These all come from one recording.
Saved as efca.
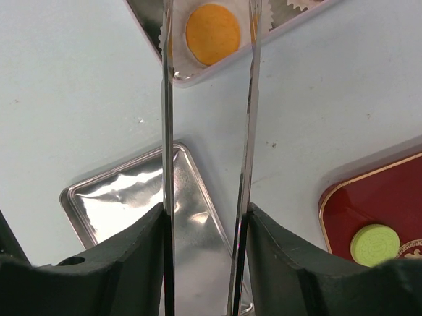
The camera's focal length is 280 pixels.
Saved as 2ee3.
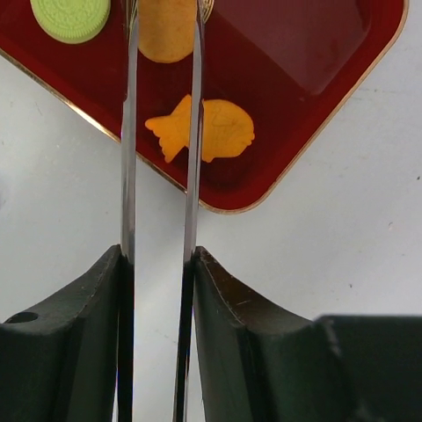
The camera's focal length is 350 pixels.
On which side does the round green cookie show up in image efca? right
